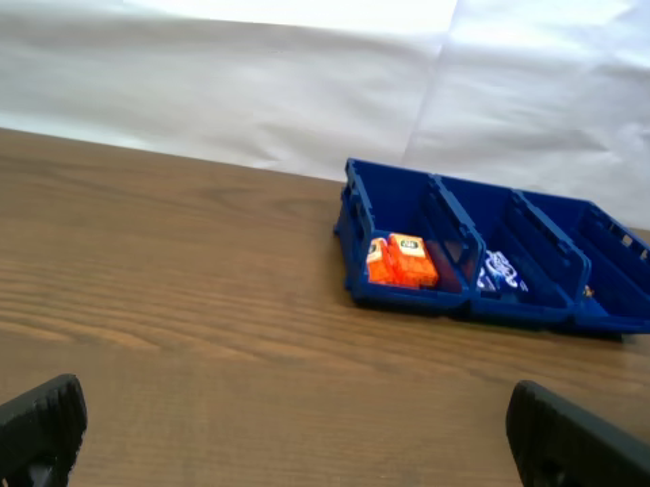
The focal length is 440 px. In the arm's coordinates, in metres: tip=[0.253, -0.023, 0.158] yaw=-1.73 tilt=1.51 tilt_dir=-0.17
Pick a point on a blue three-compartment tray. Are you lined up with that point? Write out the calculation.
Blue three-compartment tray: pixel (572, 250)
Going straight down, the gripper lands: below the image
Error right in the image ≈ 0.258 m
Error up in the image ≈ 0.285 m
Image right, in the arm's axes = (cos(yaw), sin(yaw)) = (cos(-1.73), sin(-1.73)) = (-0.159, -0.987)
Image up, in the arm's axes = (-sin(yaw), cos(yaw)) = (0.987, -0.159)
Move = error right × image right + error up × image up = 0.258 × (-0.159, -0.987) + 0.285 × (0.987, -0.159) = (0.240, -0.300) m
Goal = tip + move = (0.253, -0.023) + (0.240, -0.300) = (0.493, -0.323) m
Length of the move = √(0.240² + (-0.300)²) = 0.384 m
Lined up (within 0.02 m)? 0.384 ≥ 0.02, so no
